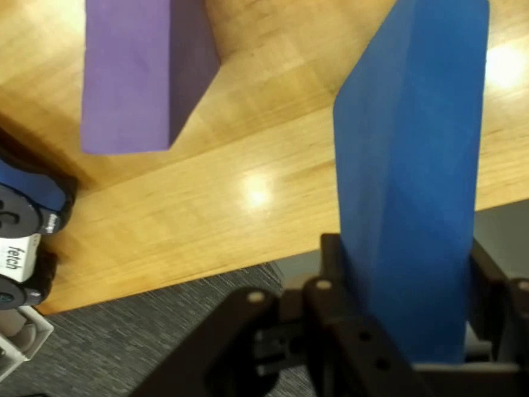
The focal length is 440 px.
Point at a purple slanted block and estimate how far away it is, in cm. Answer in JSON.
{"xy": [150, 47], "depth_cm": 16.8}
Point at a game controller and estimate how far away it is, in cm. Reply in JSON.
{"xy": [9, 201], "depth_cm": 23.9}
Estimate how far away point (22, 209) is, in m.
0.24
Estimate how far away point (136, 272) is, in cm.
33.9
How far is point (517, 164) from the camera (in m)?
0.24
